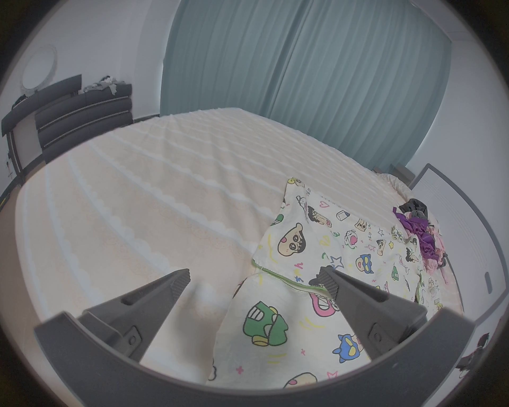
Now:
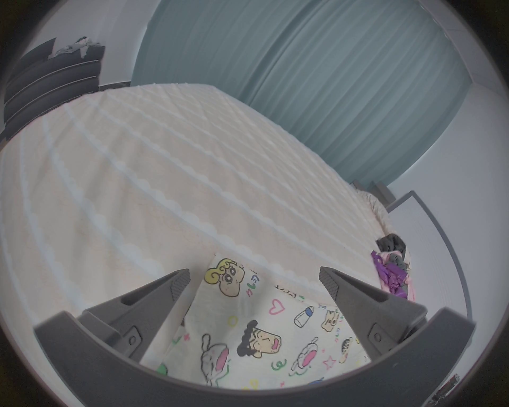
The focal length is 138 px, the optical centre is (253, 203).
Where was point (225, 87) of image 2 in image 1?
[246, 107]
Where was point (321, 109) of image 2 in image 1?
[329, 110]
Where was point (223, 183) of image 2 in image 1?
[279, 159]
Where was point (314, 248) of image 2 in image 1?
[341, 192]
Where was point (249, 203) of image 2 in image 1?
[296, 168]
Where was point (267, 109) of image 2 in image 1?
[285, 119]
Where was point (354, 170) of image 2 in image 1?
[370, 157]
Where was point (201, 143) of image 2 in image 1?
[258, 142]
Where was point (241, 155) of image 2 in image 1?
[282, 148]
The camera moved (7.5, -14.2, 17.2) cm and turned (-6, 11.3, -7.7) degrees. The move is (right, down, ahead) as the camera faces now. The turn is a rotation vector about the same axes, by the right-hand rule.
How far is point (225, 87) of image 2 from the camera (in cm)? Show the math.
In image 1: (246, 107)
Lens distortion: too large to triangulate
Depth ≈ 96.8 cm
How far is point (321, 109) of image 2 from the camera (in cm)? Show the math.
In image 1: (329, 110)
Lens distortion: too large to triangulate
Depth ≈ 94.2 cm
